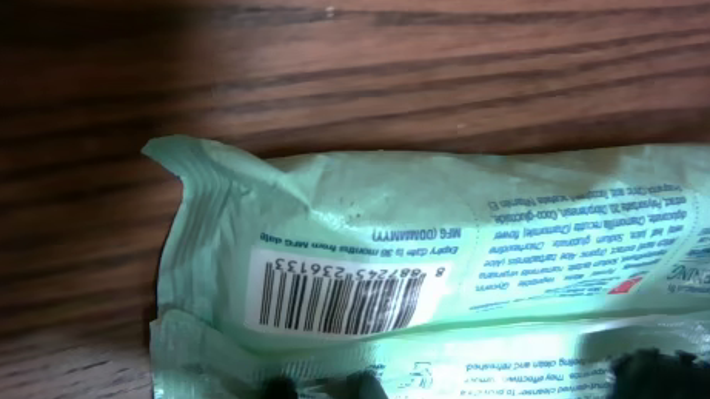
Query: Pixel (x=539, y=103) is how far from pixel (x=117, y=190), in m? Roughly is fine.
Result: 0.08 m
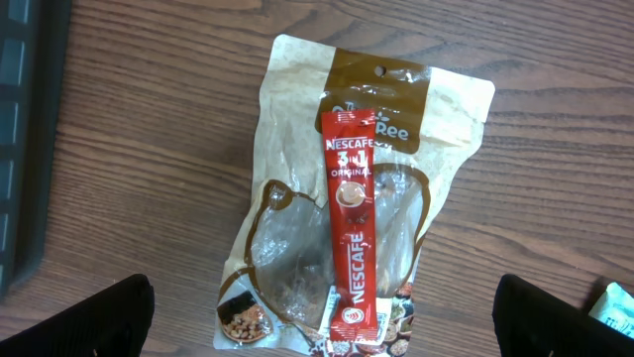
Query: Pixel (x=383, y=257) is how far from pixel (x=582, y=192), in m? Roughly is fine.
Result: 0.16 m
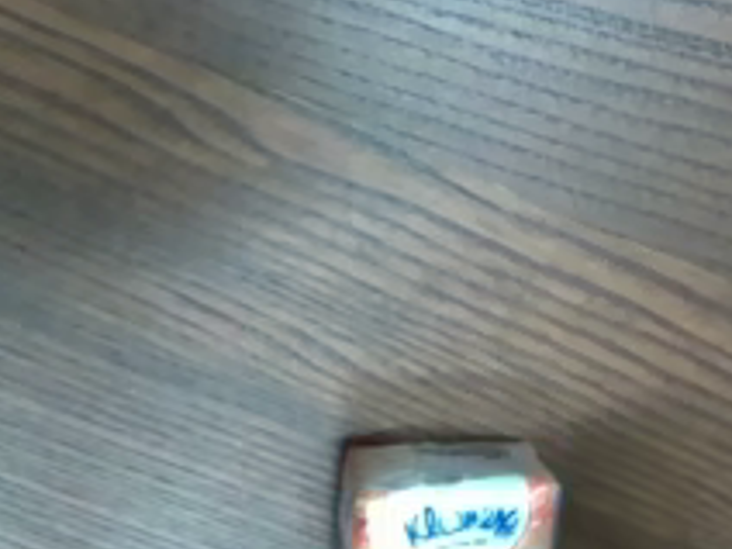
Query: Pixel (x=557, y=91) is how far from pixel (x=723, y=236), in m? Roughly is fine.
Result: 0.06 m
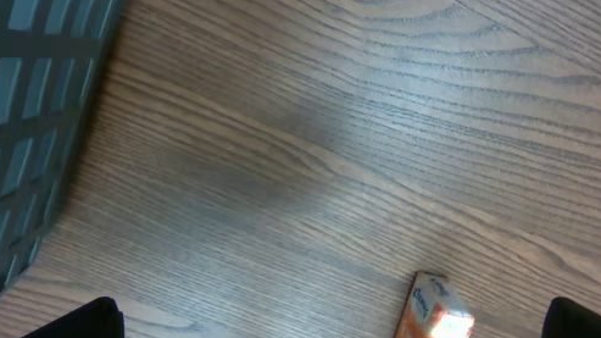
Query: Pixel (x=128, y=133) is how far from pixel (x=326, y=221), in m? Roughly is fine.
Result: 0.15 m
